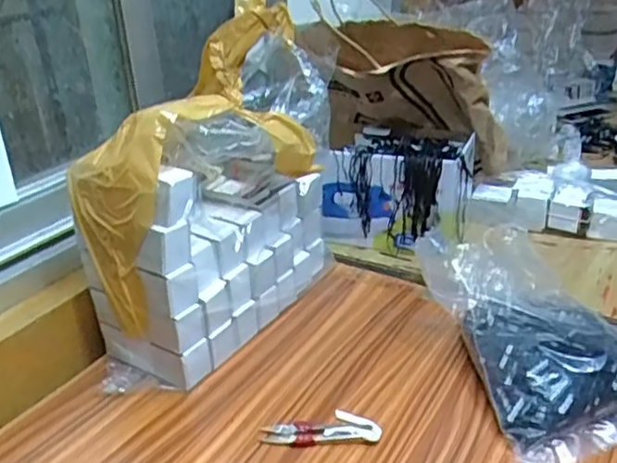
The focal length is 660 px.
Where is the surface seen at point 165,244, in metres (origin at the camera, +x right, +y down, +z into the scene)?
(-0.130, 0.011, 0.599)

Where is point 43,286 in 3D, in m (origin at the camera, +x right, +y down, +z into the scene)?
(-0.290, 0.060, 0.719)

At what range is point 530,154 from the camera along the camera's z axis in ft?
3.578

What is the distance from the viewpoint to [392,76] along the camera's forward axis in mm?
829

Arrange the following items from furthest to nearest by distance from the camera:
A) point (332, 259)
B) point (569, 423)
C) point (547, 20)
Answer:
point (547, 20) → point (332, 259) → point (569, 423)

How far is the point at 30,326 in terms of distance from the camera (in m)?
0.667

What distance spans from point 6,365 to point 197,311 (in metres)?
0.197

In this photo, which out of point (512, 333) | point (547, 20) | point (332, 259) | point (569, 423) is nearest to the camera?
point (569, 423)

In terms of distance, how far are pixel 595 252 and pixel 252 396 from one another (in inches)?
19.61

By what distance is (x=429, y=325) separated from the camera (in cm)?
74.5

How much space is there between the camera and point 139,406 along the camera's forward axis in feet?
2.138

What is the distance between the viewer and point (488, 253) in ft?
2.499

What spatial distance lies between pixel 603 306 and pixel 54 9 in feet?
2.352

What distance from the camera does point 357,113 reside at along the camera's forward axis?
3.045 feet

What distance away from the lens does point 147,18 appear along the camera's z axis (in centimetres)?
83.3

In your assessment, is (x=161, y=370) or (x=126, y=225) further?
(x=161, y=370)

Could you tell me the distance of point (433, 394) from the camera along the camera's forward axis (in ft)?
2.117

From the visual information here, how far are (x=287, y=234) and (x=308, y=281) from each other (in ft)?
0.275

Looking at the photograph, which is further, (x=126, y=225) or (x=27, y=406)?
(x=27, y=406)

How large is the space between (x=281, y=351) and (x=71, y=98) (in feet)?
1.455

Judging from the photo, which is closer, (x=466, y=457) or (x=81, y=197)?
(x=466, y=457)

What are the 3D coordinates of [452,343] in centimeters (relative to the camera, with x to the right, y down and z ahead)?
(15.5, 12.0, 70.6)

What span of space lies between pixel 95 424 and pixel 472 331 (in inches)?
14.92
